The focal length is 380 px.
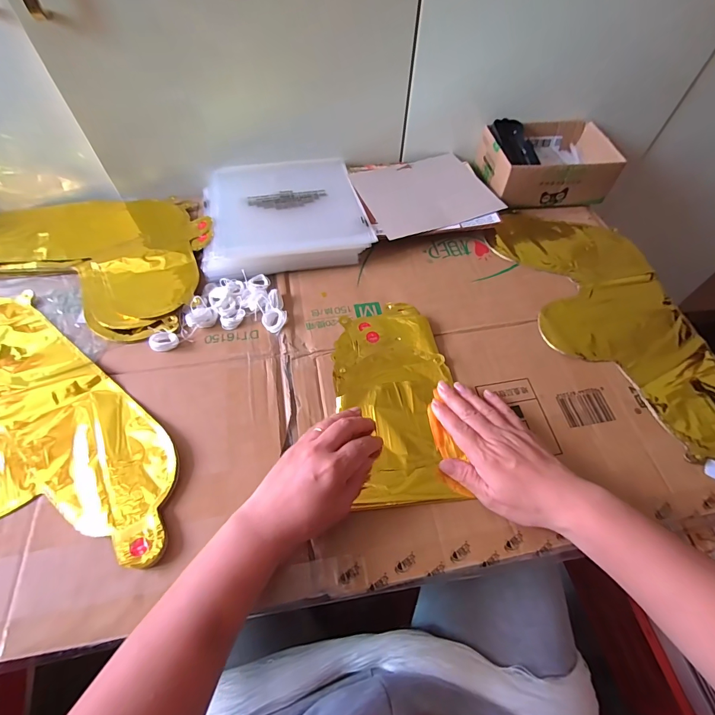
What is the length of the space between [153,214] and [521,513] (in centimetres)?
65.7

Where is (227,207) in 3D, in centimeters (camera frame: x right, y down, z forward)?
(-19.0, -21.9, 55.5)

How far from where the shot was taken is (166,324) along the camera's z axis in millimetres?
465

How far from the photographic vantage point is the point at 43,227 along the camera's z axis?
0.553 meters

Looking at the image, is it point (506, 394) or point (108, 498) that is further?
point (506, 394)

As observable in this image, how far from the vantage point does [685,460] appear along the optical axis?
0.400 metres

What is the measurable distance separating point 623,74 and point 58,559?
1.039 metres

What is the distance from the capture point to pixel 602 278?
1.719ft

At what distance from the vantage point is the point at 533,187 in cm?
58.2

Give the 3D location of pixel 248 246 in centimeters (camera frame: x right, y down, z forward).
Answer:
(-14.5, -14.9, 50.6)

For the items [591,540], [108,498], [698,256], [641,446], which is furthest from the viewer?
[698,256]

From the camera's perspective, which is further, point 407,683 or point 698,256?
point 698,256

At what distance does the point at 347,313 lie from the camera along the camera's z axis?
1.590ft

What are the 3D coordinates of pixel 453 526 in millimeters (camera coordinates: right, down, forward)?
(92, 161, 360)

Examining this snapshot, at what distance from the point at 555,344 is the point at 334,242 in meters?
0.312

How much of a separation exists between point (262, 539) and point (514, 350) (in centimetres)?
34.6

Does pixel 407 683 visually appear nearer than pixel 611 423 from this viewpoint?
Yes

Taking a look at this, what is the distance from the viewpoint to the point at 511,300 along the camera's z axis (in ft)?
1.644

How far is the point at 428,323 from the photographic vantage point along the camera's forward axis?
46.5cm

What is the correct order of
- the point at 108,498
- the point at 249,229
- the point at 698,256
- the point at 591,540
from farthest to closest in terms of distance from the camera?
the point at 698,256, the point at 249,229, the point at 108,498, the point at 591,540

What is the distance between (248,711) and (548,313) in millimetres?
554

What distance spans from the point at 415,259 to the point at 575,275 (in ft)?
0.730

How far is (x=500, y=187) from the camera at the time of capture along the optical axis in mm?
586
